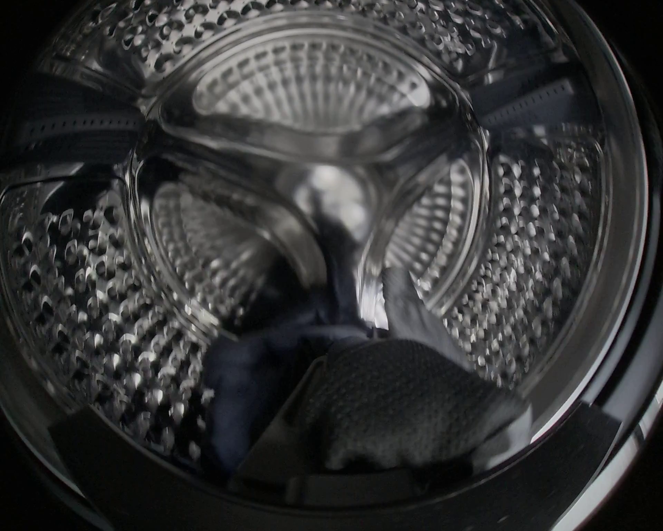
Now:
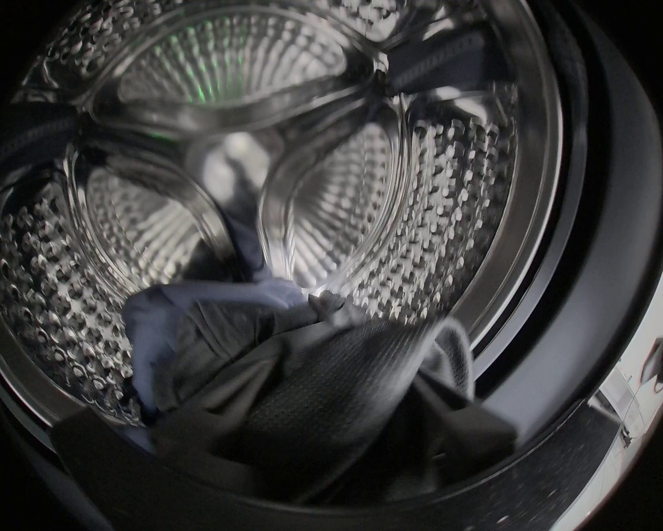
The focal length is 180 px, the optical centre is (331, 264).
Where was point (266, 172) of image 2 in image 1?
[368, 207]
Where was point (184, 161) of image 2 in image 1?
[277, 188]
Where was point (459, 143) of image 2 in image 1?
[544, 182]
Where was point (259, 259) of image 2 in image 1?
[350, 299]
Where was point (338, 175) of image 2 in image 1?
[428, 212]
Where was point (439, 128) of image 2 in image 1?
[523, 165]
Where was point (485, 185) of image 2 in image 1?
[569, 225]
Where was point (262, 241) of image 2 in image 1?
[357, 280]
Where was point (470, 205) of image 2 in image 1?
[556, 245]
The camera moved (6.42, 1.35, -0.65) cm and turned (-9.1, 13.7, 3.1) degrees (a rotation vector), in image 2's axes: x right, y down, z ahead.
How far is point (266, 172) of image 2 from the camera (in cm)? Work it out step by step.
Same point in image 1: (368, 207)
Lens distortion: too large to triangulate
Estimated depth ~ 17.3 cm
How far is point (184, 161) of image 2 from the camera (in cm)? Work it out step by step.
Same point in image 1: (277, 188)
Lens distortion: too large to triangulate
Estimated depth ~ 14.1 cm
